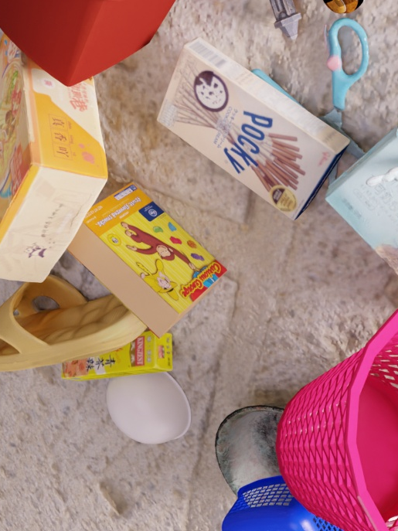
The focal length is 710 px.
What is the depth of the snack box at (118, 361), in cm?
78.0
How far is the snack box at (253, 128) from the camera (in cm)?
57.5
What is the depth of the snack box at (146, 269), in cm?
66.2
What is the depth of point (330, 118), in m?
0.545
